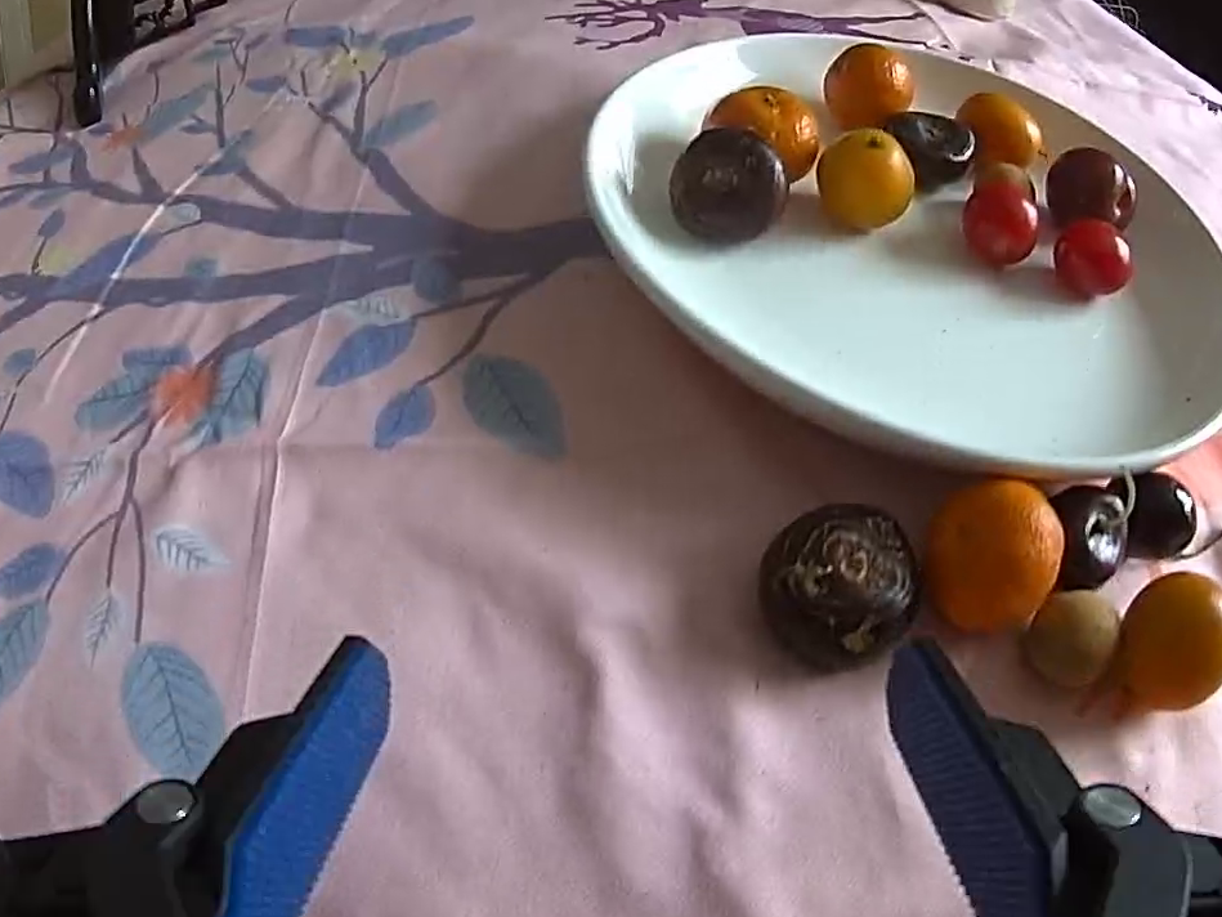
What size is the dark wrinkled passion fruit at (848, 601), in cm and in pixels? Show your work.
Actual span ≈ 3.7 cm
Edge pixels: (805, 514), (875, 655)
Apparent span = √((875 − 805)² + (655 − 514)²) = 157 px
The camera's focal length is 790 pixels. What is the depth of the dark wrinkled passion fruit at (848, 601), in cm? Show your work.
Distance = focal length × actual span ÷ apparent span = 790 × 3.7 ÷ 157 = 18.6 cm
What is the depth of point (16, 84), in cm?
38.6
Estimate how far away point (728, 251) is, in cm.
26.5
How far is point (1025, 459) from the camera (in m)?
0.18
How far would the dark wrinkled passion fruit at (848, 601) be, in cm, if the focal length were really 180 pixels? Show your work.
Distance = focal length × actual span ÷ apparent span = 180 × 3.7 ÷ 157 = 4.2 cm
